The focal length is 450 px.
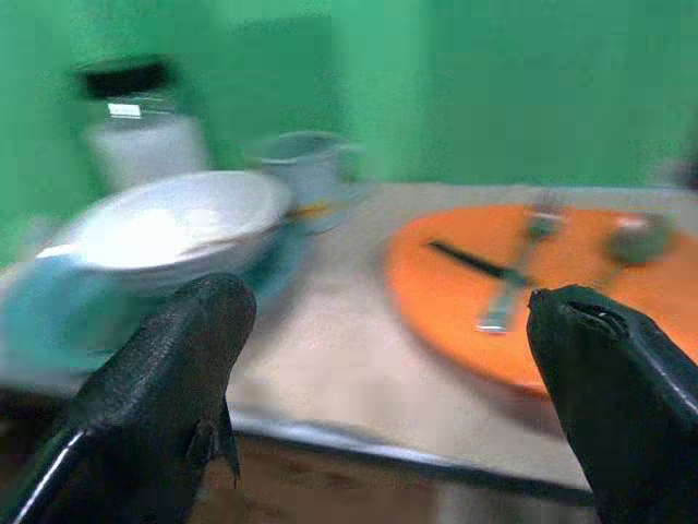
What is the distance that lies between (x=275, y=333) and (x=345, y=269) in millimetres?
87

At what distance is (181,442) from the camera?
2.63 inches

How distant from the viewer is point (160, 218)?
37.4cm

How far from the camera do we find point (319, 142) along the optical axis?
1.418 ft

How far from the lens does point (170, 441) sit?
0.210ft

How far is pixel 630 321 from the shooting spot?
72 millimetres

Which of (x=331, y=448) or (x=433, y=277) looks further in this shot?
(x=433, y=277)

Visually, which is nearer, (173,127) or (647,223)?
(647,223)

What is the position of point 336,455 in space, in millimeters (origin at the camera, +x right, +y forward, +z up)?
(-9, 237, -103)

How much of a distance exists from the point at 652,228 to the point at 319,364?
268mm

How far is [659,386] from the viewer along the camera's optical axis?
6.2 centimetres

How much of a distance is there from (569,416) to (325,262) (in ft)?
0.987

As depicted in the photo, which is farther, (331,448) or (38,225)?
(38,225)

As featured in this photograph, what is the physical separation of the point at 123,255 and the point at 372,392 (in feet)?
0.723

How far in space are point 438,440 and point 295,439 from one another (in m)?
0.078

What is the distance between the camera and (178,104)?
0.469 metres

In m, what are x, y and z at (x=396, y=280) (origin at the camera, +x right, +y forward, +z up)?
(0.033, 0.330, -0.012)

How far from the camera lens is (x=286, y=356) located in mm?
288

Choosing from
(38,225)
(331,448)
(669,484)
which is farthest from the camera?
(38,225)

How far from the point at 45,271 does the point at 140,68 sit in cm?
21.1

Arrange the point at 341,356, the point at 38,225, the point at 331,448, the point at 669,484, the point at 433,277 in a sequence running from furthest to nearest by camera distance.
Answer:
the point at 38,225, the point at 433,277, the point at 341,356, the point at 331,448, the point at 669,484

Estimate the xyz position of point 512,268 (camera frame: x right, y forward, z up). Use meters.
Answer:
(0.123, 0.340, -0.003)

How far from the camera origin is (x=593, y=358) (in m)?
0.076
